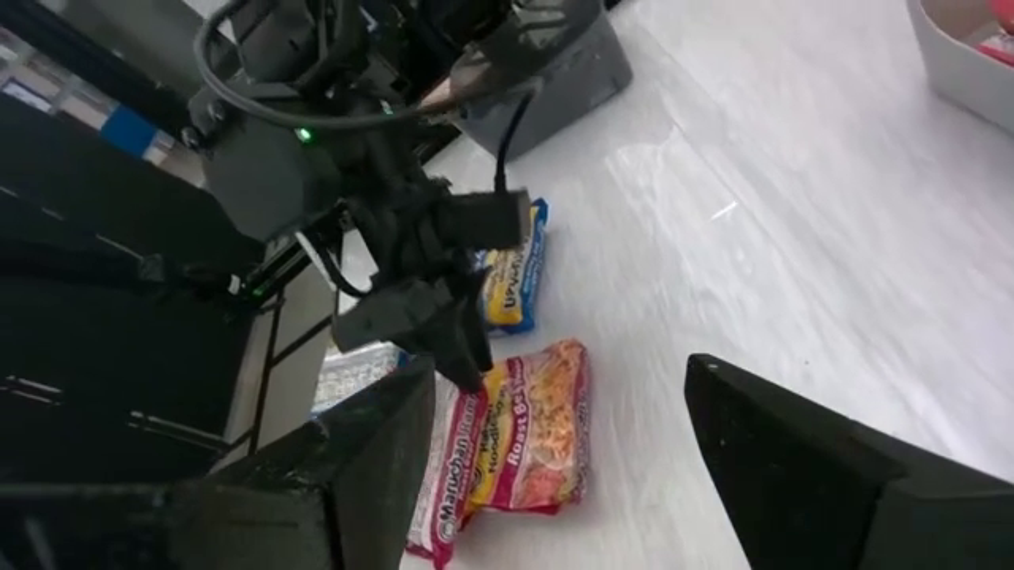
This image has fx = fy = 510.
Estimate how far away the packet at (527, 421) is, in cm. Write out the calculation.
Physical size: about 11.0 cm
Edge pixels: (527, 357), (527, 510)
Size in pixels = 510 - 357 = 153 px
Distance = focal length * physical size / size in pixels = 510 * 11.0 / 153 = 36.7 cm
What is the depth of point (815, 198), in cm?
34.6
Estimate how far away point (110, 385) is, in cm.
215.6
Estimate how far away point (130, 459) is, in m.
2.091
